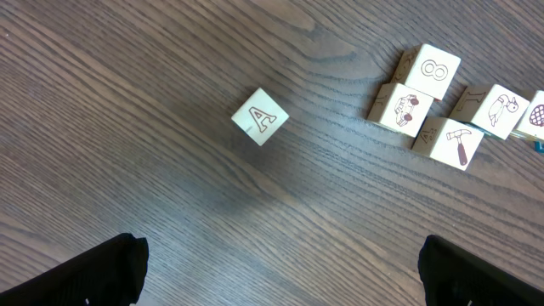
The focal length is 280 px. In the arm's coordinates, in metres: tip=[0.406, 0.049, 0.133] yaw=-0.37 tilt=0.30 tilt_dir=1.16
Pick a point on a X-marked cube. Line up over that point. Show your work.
X-marked cube: at (259, 117)
Spot straight below the gripper: (269, 168)
Error right in the picture ≈ -0.008 m
Error up in the picture ≈ 0.043 m
Picture right, in the arm's axes = (cos(yaw), sin(yaw)) = (cos(-0.37), sin(-0.37)) = (0.932, -0.362)
Picture up, in the arm's axes = (-sin(yaw), cos(yaw)) = (0.362, 0.932)
Move = error right × picture right + error up × picture up = -0.008 × (0.932, -0.362) + 0.043 × (0.362, 0.932) = (0.008, 0.043) m
Goal = tip + move = (0.406, 0.049) + (0.008, 0.043) = (0.414, 0.092) m
Distance to move = √(0.008² + 0.043²) = 0.044 m
Already lined up (within 0.02 m)? 0.044 ≥ 0.02, so no
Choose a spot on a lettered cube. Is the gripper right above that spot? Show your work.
Lettered cube: at (490, 107)
Spot straight below the gripper: (269, 168)
Error right in the picture ≈ 0.155 m
Error up in the picture ≈ 0.053 m
Picture right, in the arm's axes = (cos(yaw), sin(yaw)) = (cos(-0.37), sin(-0.37)) = (0.932, -0.362)
Picture up, in the arm's axes = (-sin(yaw), cos(yaw)) = (0.362, 0.932)
Move = error right × picture right + error up × picture up = 0.155 × (0.932, -0.362) + 0.053 × (0.362, 0.932) = (0.164, -0.007) m
Goal = tip + move = (0.406, 0.049) + (0.164, -0.007) = (0.570, 0.042) m
Distance to move = √(0.164² + (-0.007)²) = 0.164 m
Lined up (within 0.02 m)? 0.164 ≥ 0.02, so no
